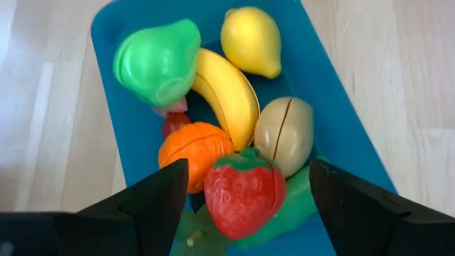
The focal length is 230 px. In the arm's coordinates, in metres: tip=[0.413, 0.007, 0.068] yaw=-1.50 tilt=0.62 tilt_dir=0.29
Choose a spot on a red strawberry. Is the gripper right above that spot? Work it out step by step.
Red strawberry: at (243, 193)
Spot straight below the gripper: (251, 171)
Error right in the picture ≈ -0.004 m
Error up in the picture ≈ -0.011 m
Picture right, in the arm's axes = (cos(yaw), sin(yaw)) = (cos(-1.50), sin(-1.50)) = (0.071, -0.997)
Picture up, in the arm's axes = (-sin(yaw), cos(yaw)) = (0.997, 0.071)
Move = error right × picture right + error up × picture up = -0.004 × (0.071, -0.997) + (-0.011) × (0.997, 0.071) = (-0.011, 0.003) m
Goal = tip + move = (0.413, 0.007) + (-0.011, 0.003) = (0.402, 0.010) m
Length of the move = √((-0.011)² + 0.003²) = 0.011 m
Lined up (within 0.02 m)? 0.011 < 0.02, so yes
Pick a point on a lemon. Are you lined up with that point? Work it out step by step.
Lemon: at (250, 40)
Spot straight below the gripper: (251, 171)
Error right in the picture ≈ 0.000 m
Error up in the picture ≈ 0.089 m
Picture right, in the arm's axes = (cos(yaw), sin(yaw)) = (cos(-1.50), sin(-1.50)) = (0.071, -0.997)
Picture up, in the arm's axes = (-sin(yaw), cos(yaw)) = (0.997, 0.071)
Move = error right × picture right + error up × picture up = 0.000 × (0.071, -0.997) + 0.089 × (0.997, 0.071) = (0.089, 0.006) m
Goal = tip + move = (0.413, 0.007) + (0.089, 0.006) = (0.502, 0.013) m
Length of the move = √(0.089² + 0.006²) = 0.089 m
Lined up (within 0.02 m)? 0.089 ≥ 0.02, so no
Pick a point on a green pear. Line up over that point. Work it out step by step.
Green pear: at (158, 63)
Spot straight below the gripper: (251, 171)
Error right in the picture ≈ -0.052 m
Error up in the picture ≈ 0.062 m
Picture right, in the arm's axes = (cos(yaw), sin(yaw)) = (cos(-1.50), sin(-1.50)) = (0.071, -0.997)
Picture up, in the arm's axes = (-sin(yaw), cos(yaw)) = (0.997, 0.071)
Move = error right × picture right + error up × picture up = -0.052 × (0.071, -0.997) + 0.062 × (0.997, 0.071) = (0.058, 0.056) m
Goal = tip + move = (0.413, 0.007) + (0.058, 0.056) = (0.471, 0.063) m
Length of the move = √(0.058² + 0.056²) = 0.081 m
Lined up before moving (within 0.02 m)? 0.081 ≥ 0.02, so no
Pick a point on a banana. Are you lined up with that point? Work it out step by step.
Banana: at (226, 92)
Spot straight below the gripper: (251, 171)
Error right in the picture ≈ -0.018 m
Error up in the picture ≈ 0.055 m
Picture right, in the arm's axes = (cos(yaw), sin(yaw)) = (cos(-1.50), sin(-1.50)) = (0.071, -0.997)
Picture up, in the arm's axes = (-sin(yaw), cos(yaw)) = (0.997, 0.071)
Move = error right × picture right + error up × picture up = -0.018 × (0.071, -0.997) + 0.055 × (0.997, 0.071) = (0.054, 0.022) m
Goal = tip + move = (0.413, 0.007) + (0.054, 0.022) = (0.467, 0.029) m
Length of the move = √(0.054² + 0.022²) = 0.058 m
Lined up (within 0.02 m)? 0.058 ≥ 0.02, so no
